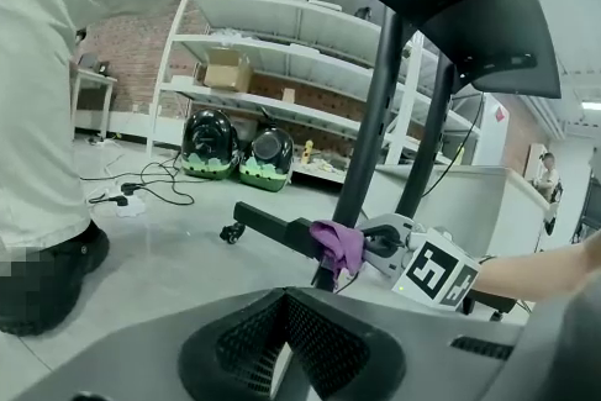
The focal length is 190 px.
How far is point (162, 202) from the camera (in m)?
0.639
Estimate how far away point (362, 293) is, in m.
0.434
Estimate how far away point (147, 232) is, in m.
0.450
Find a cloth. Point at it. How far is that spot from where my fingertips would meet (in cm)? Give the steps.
Where the fingertips would meet: pixel (292, 285), depth: about 11.0 cm
Cloth: pixel (344, 243), depth: about 28.9 cm
Ahead = object depth - fingertip depth = 28.9 - 11.0 = 17.9 cm
Right of the fingertips: about 9.7 cm
Down from the fingertips: about 1.9 cm
Straight-line distance = sqrt(ahead^2 + right^2 + down^2) = sqrt(17.9^2 + 9.7^2 + 1.9^2) = 20.4 cm
